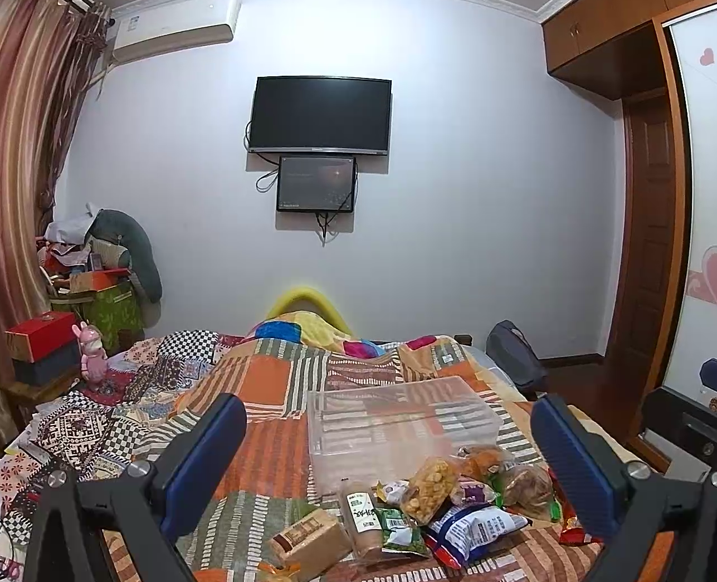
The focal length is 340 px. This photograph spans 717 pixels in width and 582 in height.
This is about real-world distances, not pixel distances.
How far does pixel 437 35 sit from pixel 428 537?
88.02 inches

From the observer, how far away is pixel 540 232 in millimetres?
1863

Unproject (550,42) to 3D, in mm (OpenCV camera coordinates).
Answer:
(1207, -1659, 1534)

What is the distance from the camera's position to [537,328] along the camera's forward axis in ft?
6.546

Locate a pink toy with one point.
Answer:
[91, 350]

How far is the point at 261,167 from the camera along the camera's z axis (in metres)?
1.673

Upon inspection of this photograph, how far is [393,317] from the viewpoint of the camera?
1892 millimetres

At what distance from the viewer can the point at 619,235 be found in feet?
6.113

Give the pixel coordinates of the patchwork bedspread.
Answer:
(278, 440)

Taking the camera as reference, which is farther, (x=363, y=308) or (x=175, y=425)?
(x=363, y=308)

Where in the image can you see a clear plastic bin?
(400, 423)

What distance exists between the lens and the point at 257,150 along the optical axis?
1.588 metres

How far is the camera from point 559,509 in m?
0.290

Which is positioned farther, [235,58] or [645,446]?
[235,58]

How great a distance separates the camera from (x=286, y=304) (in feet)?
5.889

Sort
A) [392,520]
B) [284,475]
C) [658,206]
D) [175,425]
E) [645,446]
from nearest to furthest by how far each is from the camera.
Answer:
[392,520]
[284,475]
[175,425]
[645,446]
[658,206]

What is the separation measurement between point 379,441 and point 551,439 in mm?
437

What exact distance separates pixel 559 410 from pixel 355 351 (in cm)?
96.8

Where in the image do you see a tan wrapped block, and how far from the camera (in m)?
[308,543], 0.252 m

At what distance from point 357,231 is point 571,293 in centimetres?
147.0

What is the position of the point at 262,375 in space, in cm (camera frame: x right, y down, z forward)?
(-24.6, 21.1, 82.3)
